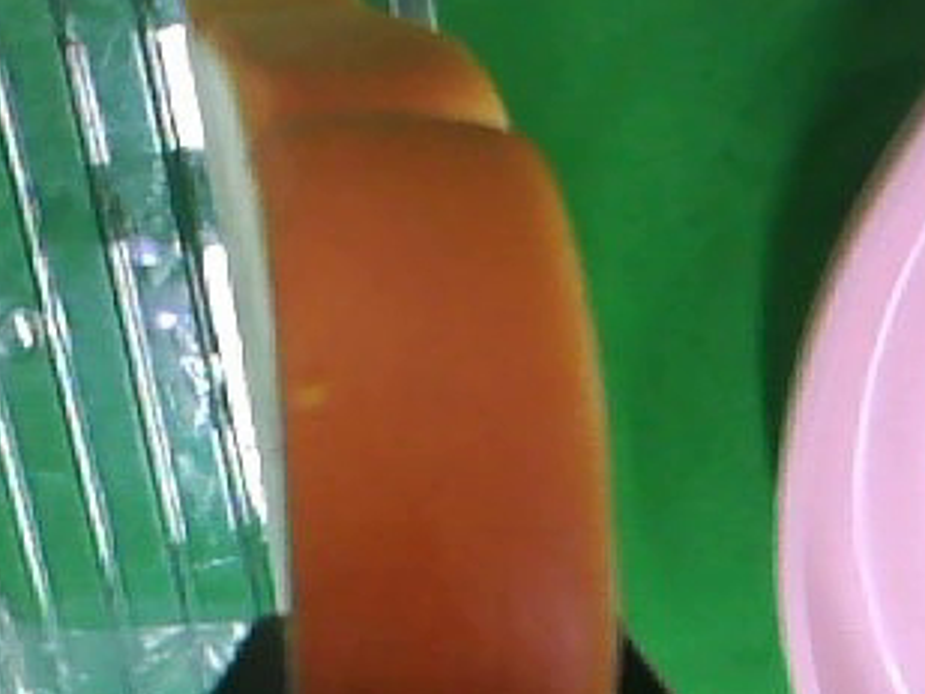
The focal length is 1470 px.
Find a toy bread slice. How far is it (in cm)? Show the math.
Pixel: (447, 584)
Opposite edges: (288, 558), (609, 522)
Apparent span = sqrt((609 - 288)**2 + (558 - 522)**2) = 323 px
Physical span ~ 1.9 cm
Depth = focal length * physical span / apparent span = 1470 * 1.9 / 323 = 8.6 cm
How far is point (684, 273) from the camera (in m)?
0.212
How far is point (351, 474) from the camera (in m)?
0.082
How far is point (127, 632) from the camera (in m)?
0.228
